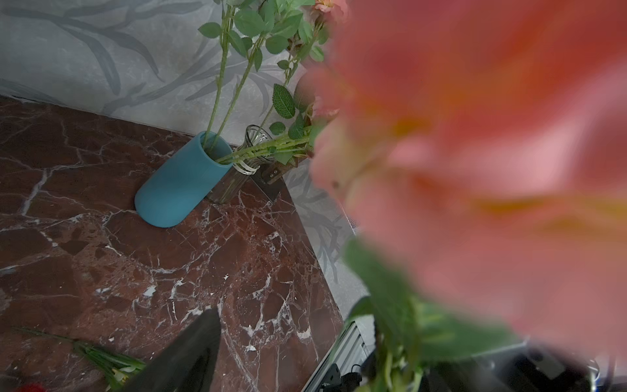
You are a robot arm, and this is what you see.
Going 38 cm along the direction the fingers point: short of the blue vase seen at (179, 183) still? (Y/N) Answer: N.
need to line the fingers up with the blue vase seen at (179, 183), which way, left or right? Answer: Left.
